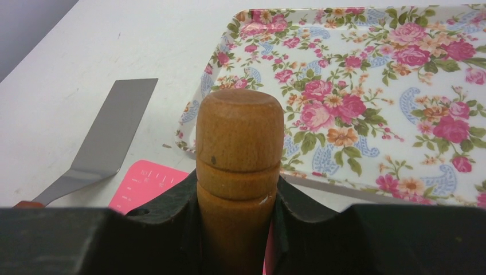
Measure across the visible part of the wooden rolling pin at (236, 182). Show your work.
Physical span ≈ 2.6 cm
Endpoints: (198, 182), (276, 182)
Span in pixels = 276 - 198 = 78 px
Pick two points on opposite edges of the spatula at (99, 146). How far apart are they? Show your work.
Physical span ≈ 17.7 cm
Endpoints: (59, 198), (155, 78)
Span in pixels = sqrt((155 - 59)^2 + (198 - 78)^2) = 154 px
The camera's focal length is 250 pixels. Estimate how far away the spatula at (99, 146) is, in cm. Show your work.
Depth = focal length * physical span / span in pixels = 250 * 17.7 / 154 = 28.7 cm
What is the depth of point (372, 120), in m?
0.22
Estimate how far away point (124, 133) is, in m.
0.29
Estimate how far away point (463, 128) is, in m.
0.20
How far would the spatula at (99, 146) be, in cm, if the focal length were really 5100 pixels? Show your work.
Depth = focal length * physical span / span in pixels = 5100 * 17.7 / 154 = 586.2 cm
